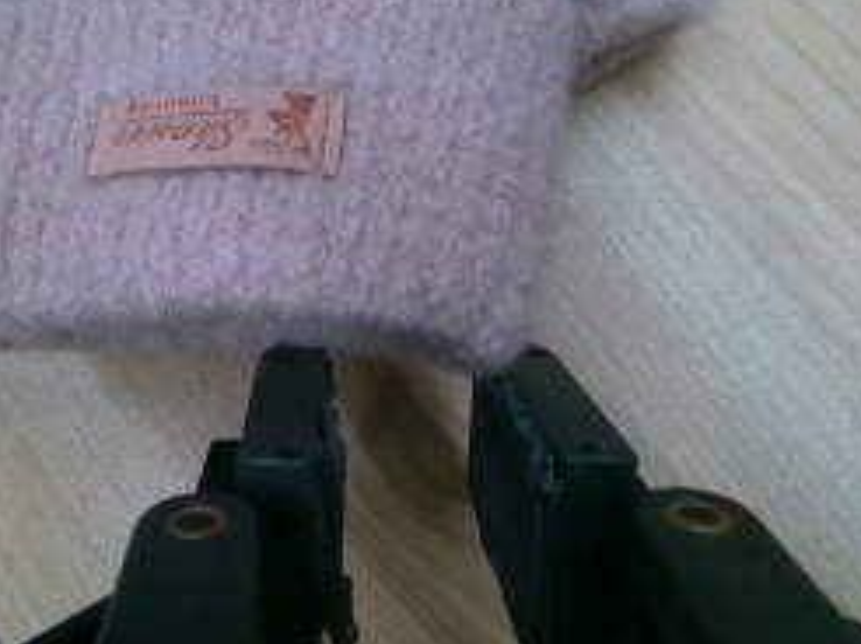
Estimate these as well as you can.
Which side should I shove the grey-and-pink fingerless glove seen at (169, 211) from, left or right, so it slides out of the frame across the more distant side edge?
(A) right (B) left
B
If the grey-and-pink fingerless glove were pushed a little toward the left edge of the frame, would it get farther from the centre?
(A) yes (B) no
A
